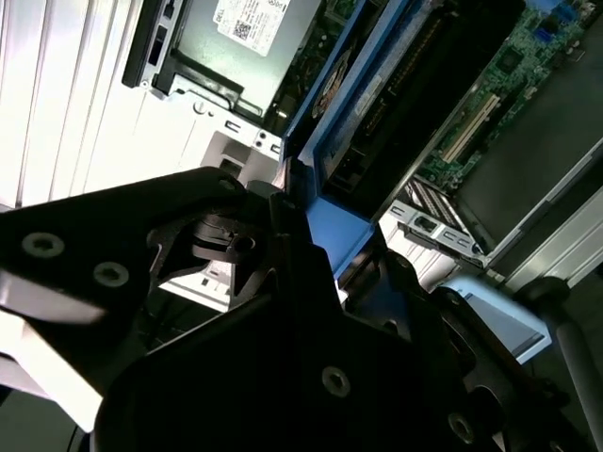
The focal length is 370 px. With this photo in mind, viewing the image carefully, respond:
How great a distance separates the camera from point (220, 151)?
0.46 meters

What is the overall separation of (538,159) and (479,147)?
10.1 cm

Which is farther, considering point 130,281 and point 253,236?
point 253,236

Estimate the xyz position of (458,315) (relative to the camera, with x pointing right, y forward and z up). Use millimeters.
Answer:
(50, 116, -29)

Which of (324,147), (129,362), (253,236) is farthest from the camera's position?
(324,147)

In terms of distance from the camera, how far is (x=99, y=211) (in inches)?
3.09

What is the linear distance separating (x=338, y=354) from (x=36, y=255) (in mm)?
57

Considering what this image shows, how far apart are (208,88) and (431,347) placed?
0.786ft

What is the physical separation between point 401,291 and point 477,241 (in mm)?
311

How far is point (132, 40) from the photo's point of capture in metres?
0.25

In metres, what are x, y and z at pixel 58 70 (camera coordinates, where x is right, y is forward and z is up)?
(-0.273, 0.418, 0.175)

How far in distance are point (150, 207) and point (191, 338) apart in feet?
0.11

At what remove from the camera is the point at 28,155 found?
0.47 metres

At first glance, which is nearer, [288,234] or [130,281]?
[130,281]

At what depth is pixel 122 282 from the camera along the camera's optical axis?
0.07 metres

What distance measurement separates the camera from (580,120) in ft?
1.04

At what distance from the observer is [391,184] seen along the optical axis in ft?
0.43

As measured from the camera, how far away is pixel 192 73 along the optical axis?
0.27 metres

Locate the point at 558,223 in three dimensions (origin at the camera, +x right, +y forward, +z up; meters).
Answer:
(0.217, 0.310, 0.000)

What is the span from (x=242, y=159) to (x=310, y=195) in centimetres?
31.4

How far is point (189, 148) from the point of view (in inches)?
18.24

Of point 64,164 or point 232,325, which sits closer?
point 232,325

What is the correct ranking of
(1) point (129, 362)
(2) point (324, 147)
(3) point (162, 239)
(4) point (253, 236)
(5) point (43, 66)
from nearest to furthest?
(1) point (129, 362) < (3) point (162, 239) < (4) point (253, 236) < (2) point (324, 147) < (5) point (43, 66)
